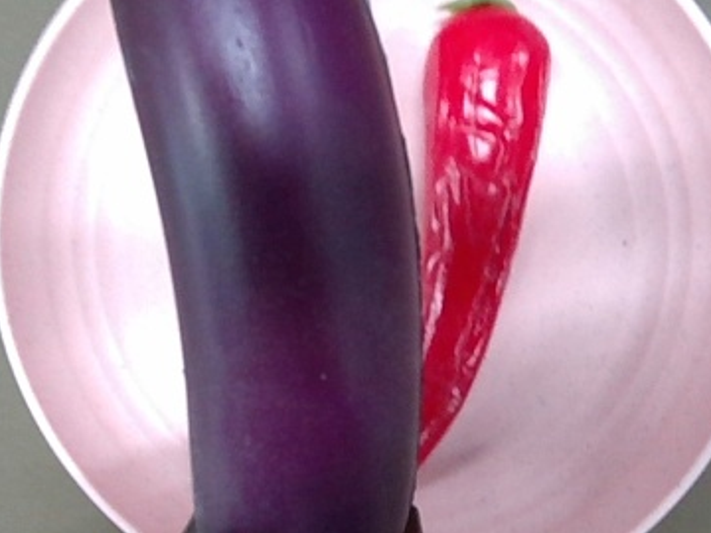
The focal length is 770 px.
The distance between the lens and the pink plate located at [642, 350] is 8.1 in.
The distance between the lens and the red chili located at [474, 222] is 7.2 in.
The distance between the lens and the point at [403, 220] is 4.5 in.
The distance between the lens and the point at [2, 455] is 9.3 in.
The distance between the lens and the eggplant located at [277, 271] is 4.2 in.
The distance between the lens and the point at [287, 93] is 3.9 in.
